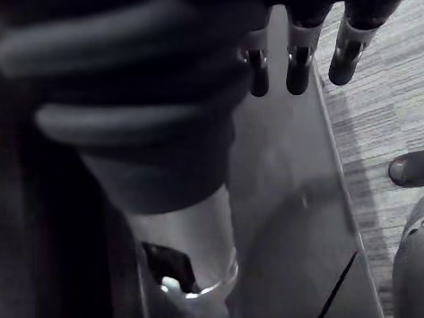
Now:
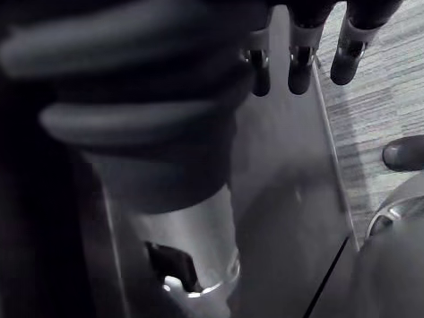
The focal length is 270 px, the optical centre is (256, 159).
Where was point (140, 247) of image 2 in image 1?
on the gripper
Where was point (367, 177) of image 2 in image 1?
[374, 193]
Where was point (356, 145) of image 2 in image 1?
[361, 161]
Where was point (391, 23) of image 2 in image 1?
[392, 43]
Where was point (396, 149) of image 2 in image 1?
[402, 164]
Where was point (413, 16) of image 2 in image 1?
[413, 36]
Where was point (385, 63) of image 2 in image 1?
[387, 80]
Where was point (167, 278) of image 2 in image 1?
on the gripper
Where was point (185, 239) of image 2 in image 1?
moved
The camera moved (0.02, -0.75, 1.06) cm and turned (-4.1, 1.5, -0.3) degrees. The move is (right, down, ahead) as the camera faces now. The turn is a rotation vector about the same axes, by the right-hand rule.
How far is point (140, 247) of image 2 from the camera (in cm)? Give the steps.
Same point in image 1: it moves with the camera, so can't triangulate
Estimated depth ≈ 8.1 cm
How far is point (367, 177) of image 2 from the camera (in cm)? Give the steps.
Same point in image 1: (374, 193)
Lens distortion: small
Corrected for the turn = (374, 193) rotated by (4.1, -1.5, 0.3) degrees = (365, 174)
Disparity in y = 174 - 177 = -3 px, too small to triangulate
Estimated depth ≈ 56.5 cm
